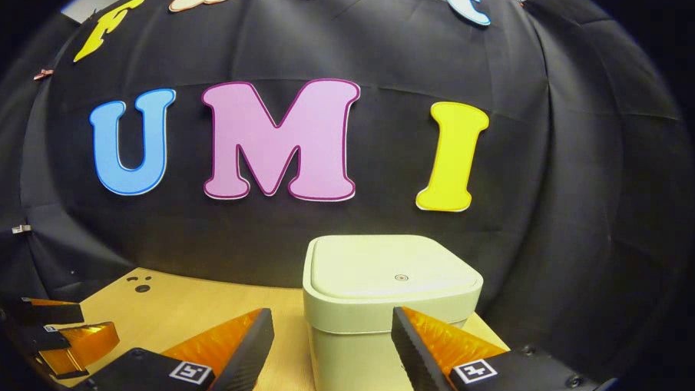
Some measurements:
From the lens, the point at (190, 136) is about 18.4 inches away.
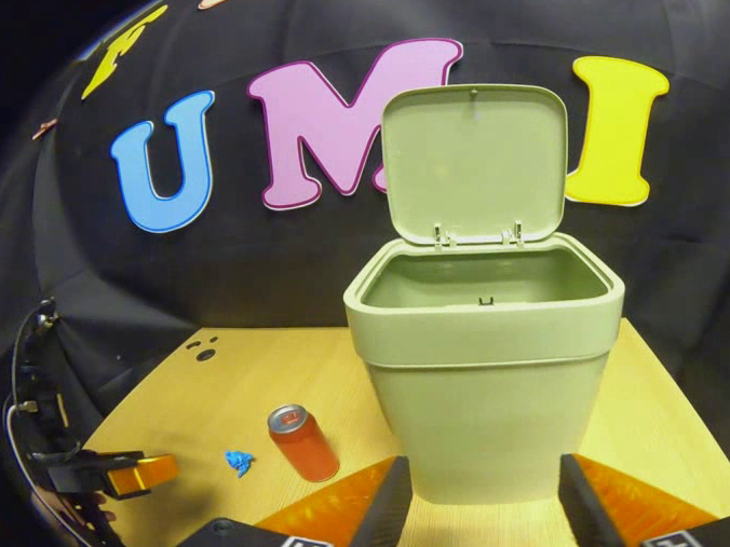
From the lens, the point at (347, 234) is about 24.5 inches away.
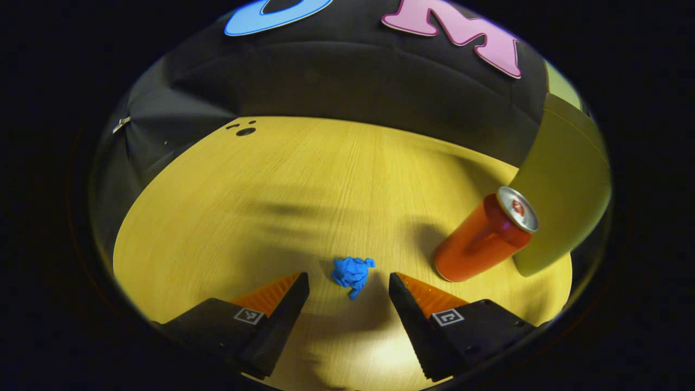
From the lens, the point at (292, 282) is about 4.8 inches away.
